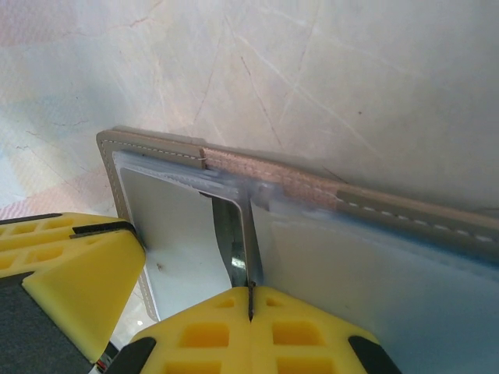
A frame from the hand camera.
The left/right displacement of the thin black credit card at [234, 241] relative to the tool tip is 0.005 meters left.
Measured in the wrist cam image, the thin black credit card at [234, 241]'s vertical distance from the end effector's aim line is 0.018 meters up.
The along-axis distance from the fingertips to the thin black credit card at [234, 241] works out to 0.007 meters.
